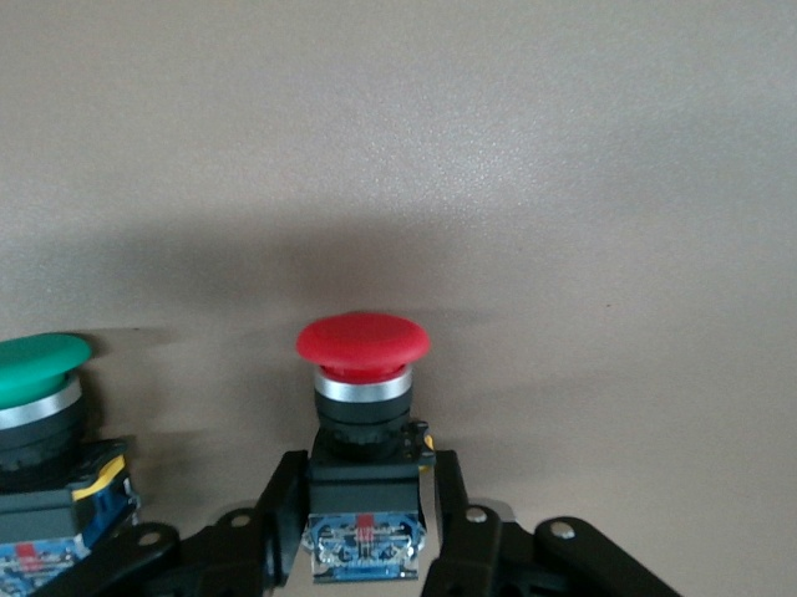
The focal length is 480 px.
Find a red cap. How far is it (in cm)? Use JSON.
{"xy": [358, 347], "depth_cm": 14.1}
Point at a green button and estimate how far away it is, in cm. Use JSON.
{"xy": [37, 363], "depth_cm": 14.2}
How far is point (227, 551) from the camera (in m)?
0.10
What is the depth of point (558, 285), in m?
0.16
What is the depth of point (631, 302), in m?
0.16
